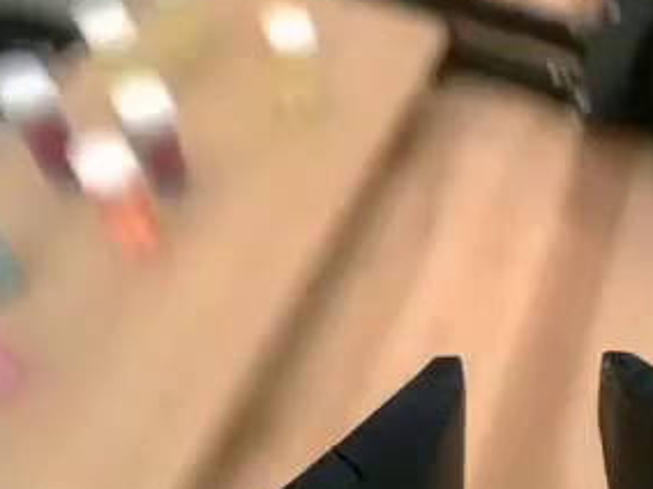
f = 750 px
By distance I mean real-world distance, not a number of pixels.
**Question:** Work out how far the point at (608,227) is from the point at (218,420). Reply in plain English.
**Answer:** About 268 mm.

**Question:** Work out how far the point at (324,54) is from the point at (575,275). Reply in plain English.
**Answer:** About 212 mm.

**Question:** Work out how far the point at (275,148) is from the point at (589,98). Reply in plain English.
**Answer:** About 216 mm.

